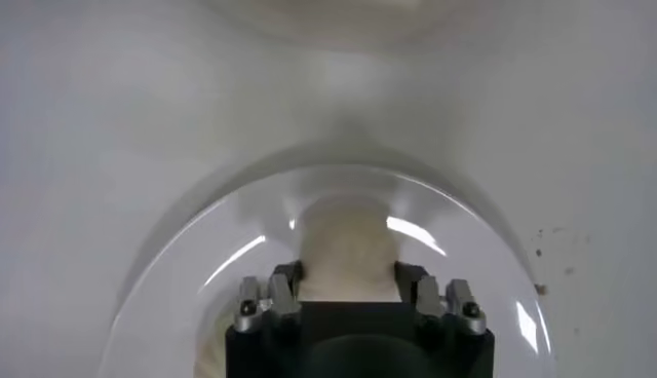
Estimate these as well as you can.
less depth (point x=632, y=62 vs point x=54, y=352): point x=54, y=352
depth to point x=556, y=43: 280 mm
depth to point x=638, y=261: 281 mm
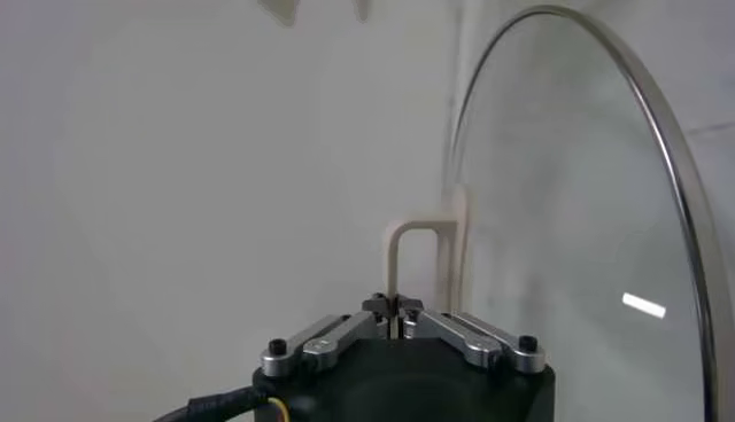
less depth (point x=637, y=129 vs point x=256, y=87): point x=637, y=129
depth to point x=45, y=93: 591 mm
depth to point x=681, y=380: 139 mm
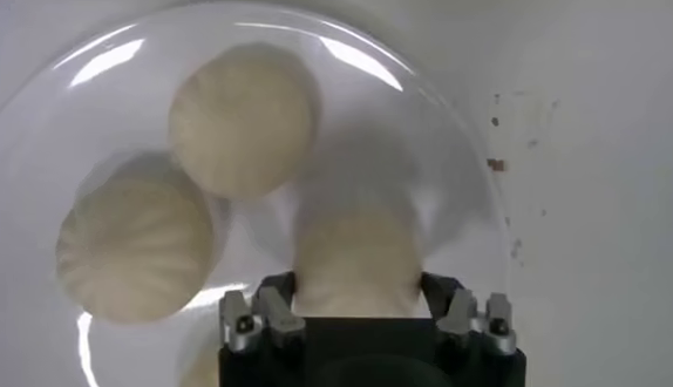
less depth (point x=170, y=136 vs point x=550, y=280): point x=170, y=136
depth to point x=368, y=136: 237 mm
depth to point x=428, y=248: 246 mm
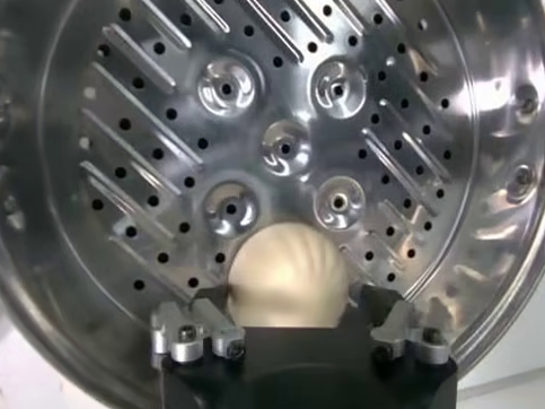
less depth (point x=155, y=252 vs point x=45, y=374): point x=155, y=252
depth to point x=149, y=295: 241 mm
depth to point x=7, y=277: 166 mm
